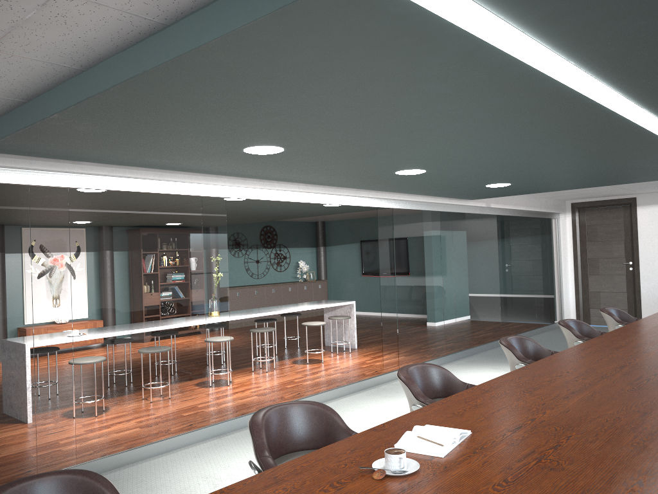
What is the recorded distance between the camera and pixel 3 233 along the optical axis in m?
3.39

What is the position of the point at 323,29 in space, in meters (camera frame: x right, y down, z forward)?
(-0.02, -0.64, 1.67)

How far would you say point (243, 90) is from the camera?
2.24m

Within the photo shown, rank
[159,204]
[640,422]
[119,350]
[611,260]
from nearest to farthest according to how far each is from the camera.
[640,422], [119,350], [159,204], [611,260]

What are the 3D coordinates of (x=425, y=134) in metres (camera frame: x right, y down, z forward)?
(0.54, -0.63, 3.21)

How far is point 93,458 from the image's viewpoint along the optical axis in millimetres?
3736

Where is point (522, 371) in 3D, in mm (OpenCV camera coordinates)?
(1047, 674, 3090)

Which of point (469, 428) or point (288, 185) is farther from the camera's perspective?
point (288, 185)

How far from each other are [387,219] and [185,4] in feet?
15.1

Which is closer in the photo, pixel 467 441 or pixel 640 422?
pixel 467 441

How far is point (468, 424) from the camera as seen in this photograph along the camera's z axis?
218 cm

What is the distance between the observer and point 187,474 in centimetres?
368

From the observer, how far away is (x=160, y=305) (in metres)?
4.14

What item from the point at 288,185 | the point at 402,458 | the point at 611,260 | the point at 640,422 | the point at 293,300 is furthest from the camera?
the point at 293,300

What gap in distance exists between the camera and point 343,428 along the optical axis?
232cm

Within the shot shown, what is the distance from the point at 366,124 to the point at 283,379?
4207mm

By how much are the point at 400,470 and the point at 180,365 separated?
2.86 meters

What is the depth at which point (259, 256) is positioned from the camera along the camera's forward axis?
12.5 m

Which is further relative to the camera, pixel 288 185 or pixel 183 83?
pixel 288 185

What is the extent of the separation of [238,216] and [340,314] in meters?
2.15

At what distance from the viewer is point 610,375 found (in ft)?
9.58

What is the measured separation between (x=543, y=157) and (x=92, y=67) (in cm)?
317

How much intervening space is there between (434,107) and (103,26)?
1419 millimetres
